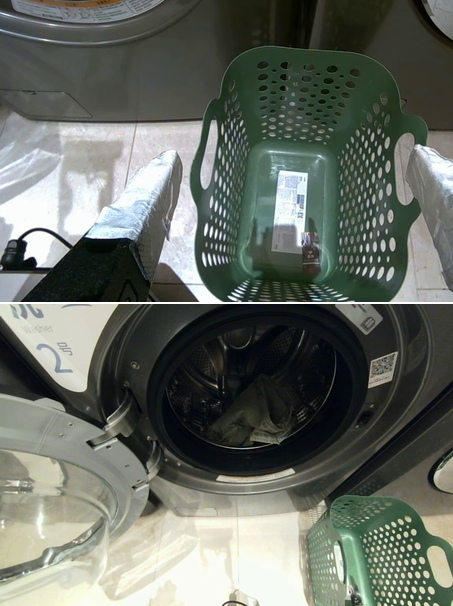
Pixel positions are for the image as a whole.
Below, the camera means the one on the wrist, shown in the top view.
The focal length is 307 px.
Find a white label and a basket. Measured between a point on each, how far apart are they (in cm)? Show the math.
White label: pixel (289, 210), depth ≈ 72.1 cm
Basket: pixel (373, 140), depth ≈ 53.1 cm
Gap across the image ≈ 20.1 cm
Depth gap = 72.1 − 53.1 = 19.0 cm
Straight-line distance = √(gap across the image² + depth gap²) = √(20.1² + 19.0²) = 27.7 cm
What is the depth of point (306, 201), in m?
0.73
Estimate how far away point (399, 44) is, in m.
0.49
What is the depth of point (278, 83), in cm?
55.0
